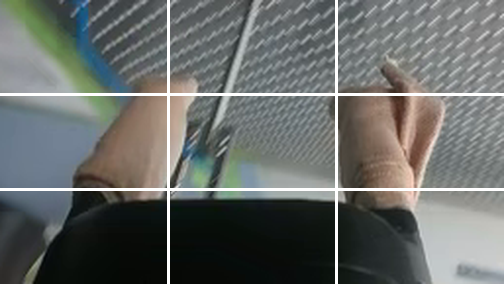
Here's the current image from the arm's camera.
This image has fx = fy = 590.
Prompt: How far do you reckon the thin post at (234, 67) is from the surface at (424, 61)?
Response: 0.140 metres

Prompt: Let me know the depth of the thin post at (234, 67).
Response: 0.382 metres

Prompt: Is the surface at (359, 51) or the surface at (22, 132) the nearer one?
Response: the surface at (359, 51)

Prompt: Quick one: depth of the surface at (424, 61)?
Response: 0.419 metres

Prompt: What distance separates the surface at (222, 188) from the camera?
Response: 0.833 metres

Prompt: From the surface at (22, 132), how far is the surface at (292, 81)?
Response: 0.577 metres

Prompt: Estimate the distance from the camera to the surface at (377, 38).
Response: 0.409 metres

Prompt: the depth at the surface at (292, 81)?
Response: 0.511 metres

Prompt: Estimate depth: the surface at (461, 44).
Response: 0.386 metres

